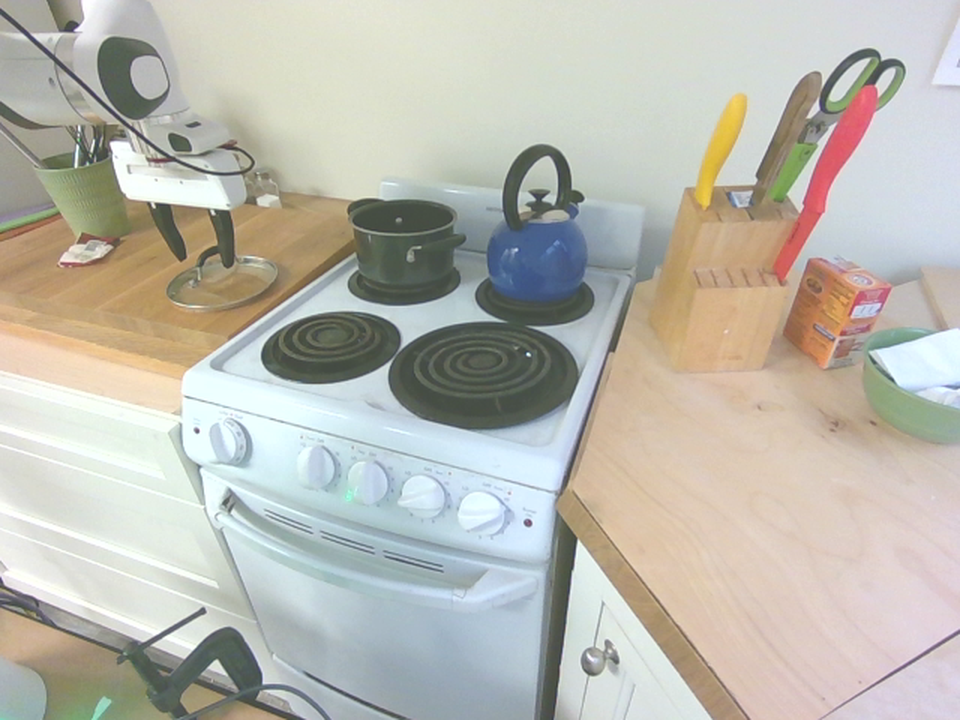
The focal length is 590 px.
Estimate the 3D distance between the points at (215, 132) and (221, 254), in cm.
17.4
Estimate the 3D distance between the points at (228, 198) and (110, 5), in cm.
23.9
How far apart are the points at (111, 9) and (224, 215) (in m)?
0.262
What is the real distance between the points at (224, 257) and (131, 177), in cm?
16.3
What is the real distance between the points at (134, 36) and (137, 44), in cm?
2.2
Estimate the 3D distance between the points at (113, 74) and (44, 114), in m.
0.104
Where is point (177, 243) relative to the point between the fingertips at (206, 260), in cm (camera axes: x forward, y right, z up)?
-0.6, -4.1, 2.4
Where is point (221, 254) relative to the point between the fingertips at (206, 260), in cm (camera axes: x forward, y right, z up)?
-3.4, 3.8, 0.3
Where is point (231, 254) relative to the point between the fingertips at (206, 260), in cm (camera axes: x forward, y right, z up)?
-1.9, 4.7, 0.6
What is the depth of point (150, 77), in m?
0.684
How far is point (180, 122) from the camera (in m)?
0.768
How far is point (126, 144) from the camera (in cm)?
82.4
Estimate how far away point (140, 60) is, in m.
0.666
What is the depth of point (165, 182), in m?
0.818
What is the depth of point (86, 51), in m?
0.630
